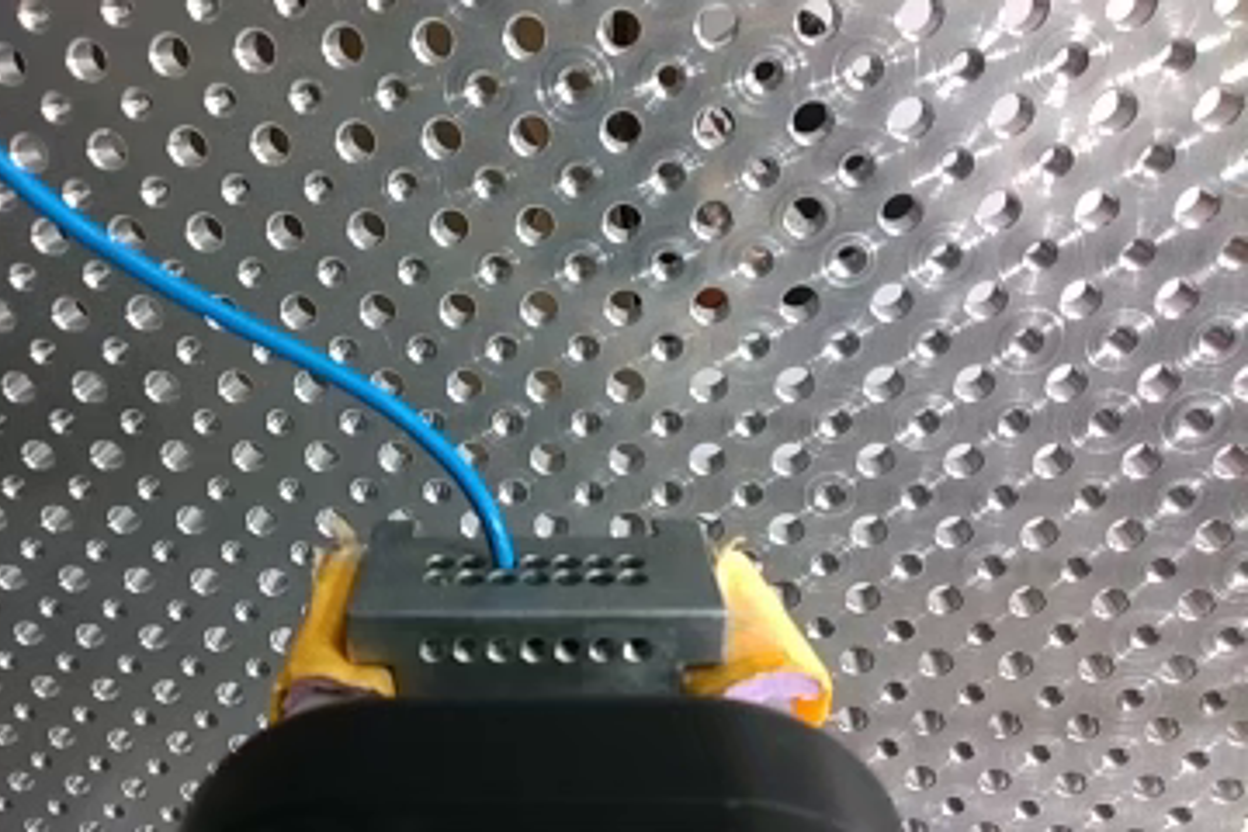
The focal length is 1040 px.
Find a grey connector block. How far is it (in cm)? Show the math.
Pixel: (591, 622)
Edge pixels: (347, 612), (722, 607)
Size in pixels = √((722 - 347)² + (612 - 607)²) = 375 px
Physical size ≈ 4.1 cm
Depth = focal length · physical size / size in pixels = 1040 · 4.1 / 375 = 11.4 cm
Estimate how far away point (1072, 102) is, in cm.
21.5
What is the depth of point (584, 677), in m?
0.113
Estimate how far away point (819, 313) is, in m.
0.242
